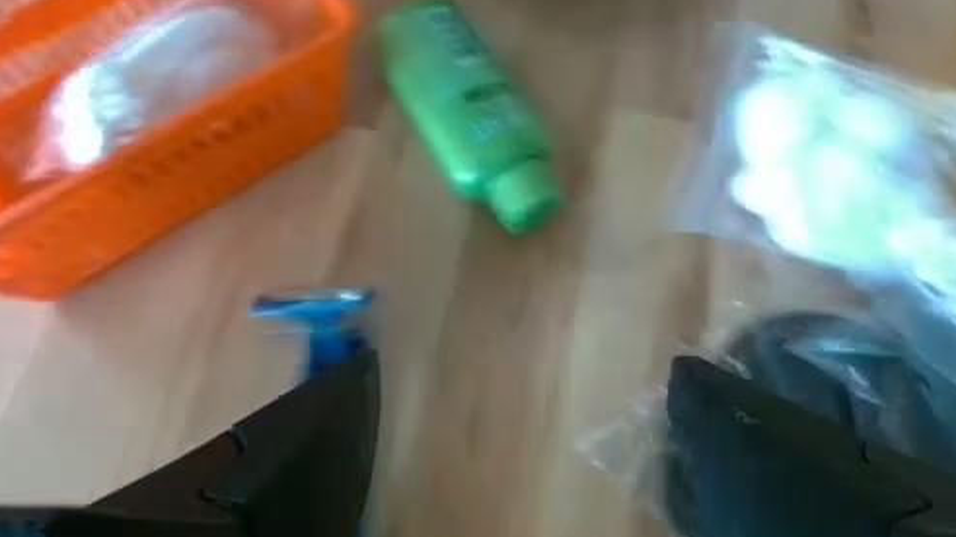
> I need the width of the small green plastic bottle at column 472, row 107.
Something like 1.5 in.
> Please tell me the depth of the small green plastic bottle at column 472, row 107 as seen from the camera.
Depth: 8.5 in.
